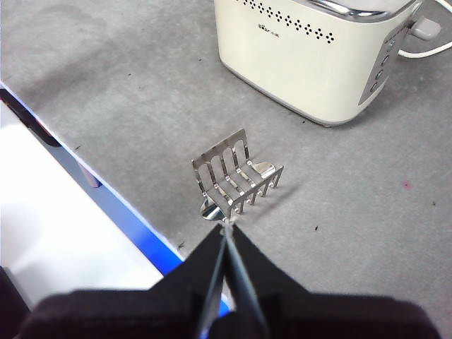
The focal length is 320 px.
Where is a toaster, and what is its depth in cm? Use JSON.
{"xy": [320, 56], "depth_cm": 36.4}
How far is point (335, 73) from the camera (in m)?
0.370
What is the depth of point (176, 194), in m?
0.414
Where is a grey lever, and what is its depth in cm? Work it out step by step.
Location: (426, 30)
Opposite edges: (414, 23), (436, 35)
Size in the image = sqrt((436 - 414)**2 + (35 - 23)**2) = 25 px
Real size ~ 2.8 cm
Distance from the camera = focal length * real size / size in the image = 320 * 2.8 / 25 = 35.8 cm
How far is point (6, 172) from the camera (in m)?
0.455
